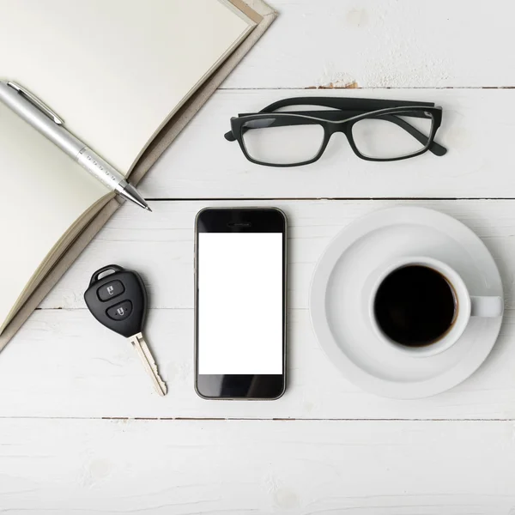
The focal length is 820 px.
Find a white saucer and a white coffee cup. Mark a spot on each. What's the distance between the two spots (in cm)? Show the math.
White saucer: pixel (351, 298), depth ≈ 52.2 cm
White coffee cup: pixel (461, 305), depth ≈ 48.5 cm
Gap across the image ≈ 6.1 cm
Depth gap = 52.2 - 48.5 = 3.7 cm
Distance = sqrt(gap across the image^2 + depth gap^2) = sqrt(6.1^2 + 3.7^2) = 7.1 cm
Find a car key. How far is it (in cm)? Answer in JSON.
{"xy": [124, 311], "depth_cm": 53.0}
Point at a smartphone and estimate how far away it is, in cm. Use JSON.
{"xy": [239, 304], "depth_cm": 53.6}
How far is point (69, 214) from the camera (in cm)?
50.8
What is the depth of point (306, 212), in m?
0.536
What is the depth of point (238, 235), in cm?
53.4
